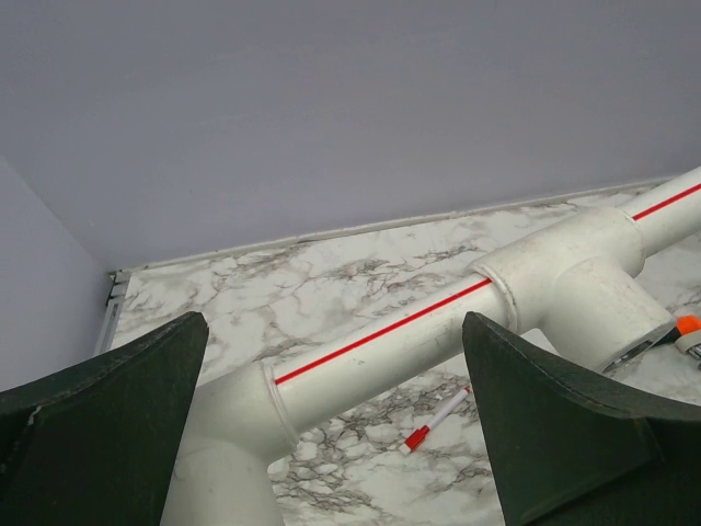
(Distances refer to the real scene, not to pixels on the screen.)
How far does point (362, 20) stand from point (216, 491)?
508 millimetres

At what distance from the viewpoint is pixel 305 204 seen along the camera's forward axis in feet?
2.269

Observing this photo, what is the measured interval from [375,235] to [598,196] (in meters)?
0.384

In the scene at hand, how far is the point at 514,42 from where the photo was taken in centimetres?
52.5

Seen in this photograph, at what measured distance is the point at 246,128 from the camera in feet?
1.894

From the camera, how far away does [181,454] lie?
0.124 meters

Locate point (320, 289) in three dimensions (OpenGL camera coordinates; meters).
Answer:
(-0.052, -0.033, -0.661)

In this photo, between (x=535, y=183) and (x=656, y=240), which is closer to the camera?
(x=656, y=240)

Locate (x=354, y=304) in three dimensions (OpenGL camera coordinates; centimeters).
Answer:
(0.0, -5.3, -63.6)

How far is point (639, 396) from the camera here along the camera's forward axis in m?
0.077

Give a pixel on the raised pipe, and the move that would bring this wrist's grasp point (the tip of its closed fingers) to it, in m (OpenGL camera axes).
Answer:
[383, 340], offset (0.017, -0.005, 0.004)

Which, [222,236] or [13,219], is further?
[222,236]

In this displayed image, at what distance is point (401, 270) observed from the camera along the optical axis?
667 mm

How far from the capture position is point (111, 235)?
69.3 cm

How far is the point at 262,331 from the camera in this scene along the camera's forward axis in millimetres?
623

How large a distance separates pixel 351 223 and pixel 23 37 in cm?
47.9

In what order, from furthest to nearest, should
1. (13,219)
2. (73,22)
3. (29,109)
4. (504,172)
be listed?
1. (504,172)
2. (13,219)
3. (29,109)
4. (73,22)

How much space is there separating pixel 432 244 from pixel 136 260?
0.507 m
